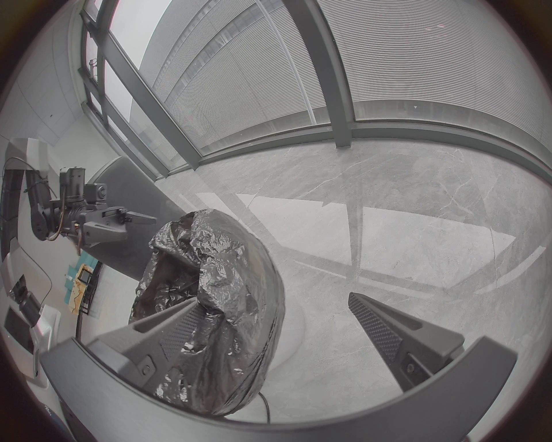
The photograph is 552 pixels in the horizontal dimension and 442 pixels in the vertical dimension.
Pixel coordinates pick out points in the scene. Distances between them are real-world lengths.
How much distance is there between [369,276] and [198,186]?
1177 mm

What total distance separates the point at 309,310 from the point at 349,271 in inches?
4.71

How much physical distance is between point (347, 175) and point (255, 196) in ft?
1.195

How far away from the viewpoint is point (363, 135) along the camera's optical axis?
20.78 inches

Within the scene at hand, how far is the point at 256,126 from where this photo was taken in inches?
33.82

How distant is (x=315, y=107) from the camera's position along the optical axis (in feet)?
1.975

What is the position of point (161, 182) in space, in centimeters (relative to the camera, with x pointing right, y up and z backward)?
(-205.0, 70.0, -222.6)

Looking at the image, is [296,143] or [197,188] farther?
[197,188]

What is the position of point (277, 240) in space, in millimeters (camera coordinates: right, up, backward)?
(4, -54, -428)

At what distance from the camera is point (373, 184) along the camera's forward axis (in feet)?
1.258

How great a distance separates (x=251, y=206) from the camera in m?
0.581

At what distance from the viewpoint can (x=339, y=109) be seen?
17.15 inches

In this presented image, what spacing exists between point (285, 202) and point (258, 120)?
0.651m

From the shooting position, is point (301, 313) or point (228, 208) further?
point (228, 208)

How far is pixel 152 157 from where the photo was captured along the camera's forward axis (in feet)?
6.382

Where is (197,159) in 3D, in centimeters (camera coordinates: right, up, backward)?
(-82.7, 65.7, -139.2)

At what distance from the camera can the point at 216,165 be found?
44.77 inches

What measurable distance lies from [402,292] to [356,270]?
10.8cm

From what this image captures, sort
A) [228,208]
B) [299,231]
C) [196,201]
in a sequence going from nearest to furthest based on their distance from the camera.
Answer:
[299,231] → [228,208] → [196,201]

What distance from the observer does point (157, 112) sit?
3.128 ft

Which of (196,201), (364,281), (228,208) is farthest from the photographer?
(196,201)

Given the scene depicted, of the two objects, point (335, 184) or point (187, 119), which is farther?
point (187, 119)

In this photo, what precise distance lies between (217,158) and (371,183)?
122.8cm
